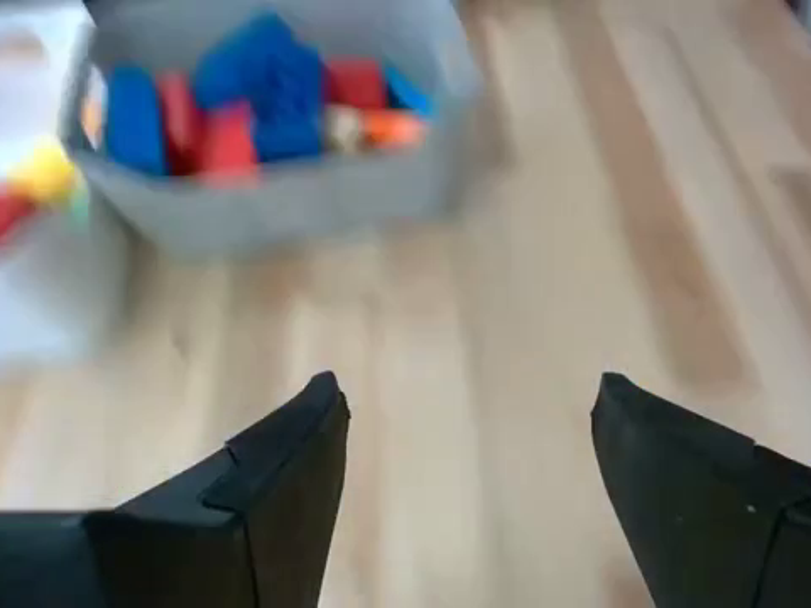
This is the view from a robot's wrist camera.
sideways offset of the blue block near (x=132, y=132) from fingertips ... left 149mm
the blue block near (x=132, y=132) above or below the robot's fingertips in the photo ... above
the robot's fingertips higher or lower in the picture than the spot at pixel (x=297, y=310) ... lower
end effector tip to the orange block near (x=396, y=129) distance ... 224mm
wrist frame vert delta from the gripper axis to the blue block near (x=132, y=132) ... up 46mm
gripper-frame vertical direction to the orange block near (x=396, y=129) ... up
